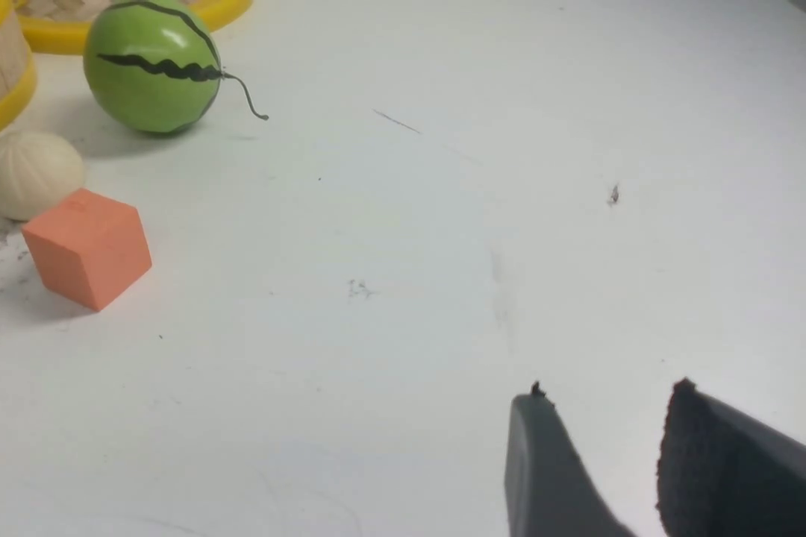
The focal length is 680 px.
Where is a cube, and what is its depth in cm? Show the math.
Position in the image: (84, 237)
Endpoints: (42, 280), (139, 217)
Apparent size = √((139 − 42)² + (280 − 217)²) = 116 px
Actual size ≈ 5.3 cm
Distance = focal length × actual size / apparent size = 680 × 5.3 / 116 = 31.1 cm
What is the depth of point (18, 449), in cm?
25.0
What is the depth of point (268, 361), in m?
0.275
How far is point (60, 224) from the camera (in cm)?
29.2
